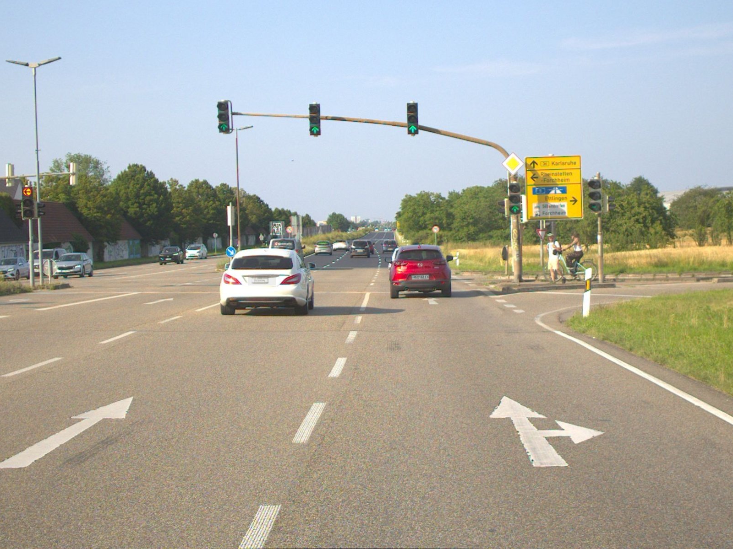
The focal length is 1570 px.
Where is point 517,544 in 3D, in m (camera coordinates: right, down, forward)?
(0.76, 1.35, 7.89)

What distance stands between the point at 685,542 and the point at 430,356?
41.5ft

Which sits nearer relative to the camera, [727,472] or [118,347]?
[727,472]

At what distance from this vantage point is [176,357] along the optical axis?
20.4 meters

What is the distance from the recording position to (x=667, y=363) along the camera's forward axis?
1922 cm

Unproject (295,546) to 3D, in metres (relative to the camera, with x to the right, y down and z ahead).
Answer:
(-0.35, 1.34, 7.79)

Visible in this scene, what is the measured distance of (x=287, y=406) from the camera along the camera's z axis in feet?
47.1

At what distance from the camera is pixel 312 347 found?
22.6 metres

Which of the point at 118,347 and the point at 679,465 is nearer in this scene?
the point at 679,465

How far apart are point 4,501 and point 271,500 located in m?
1.56

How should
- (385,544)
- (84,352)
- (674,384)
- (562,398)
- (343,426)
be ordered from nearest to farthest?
(385,544), (343,426), (562,398), (674,384), (84,352)

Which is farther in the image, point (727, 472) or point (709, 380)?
point (709, 380)

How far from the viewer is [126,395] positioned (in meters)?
15.4

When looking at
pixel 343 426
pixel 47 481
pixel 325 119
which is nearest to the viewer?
pixel 47 481

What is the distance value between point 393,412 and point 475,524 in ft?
18.0

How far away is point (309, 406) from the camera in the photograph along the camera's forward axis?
47.0ft

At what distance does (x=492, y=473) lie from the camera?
10200mm

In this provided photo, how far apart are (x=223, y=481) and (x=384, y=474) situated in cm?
109

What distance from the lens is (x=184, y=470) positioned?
10.5 metres

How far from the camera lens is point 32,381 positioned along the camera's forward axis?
17.0 m

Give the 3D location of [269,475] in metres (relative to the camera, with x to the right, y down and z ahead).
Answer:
(-0.63, 1.30, 10.21)

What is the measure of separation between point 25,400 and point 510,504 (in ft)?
23.7

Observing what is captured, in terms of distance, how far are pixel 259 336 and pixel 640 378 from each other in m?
8.94
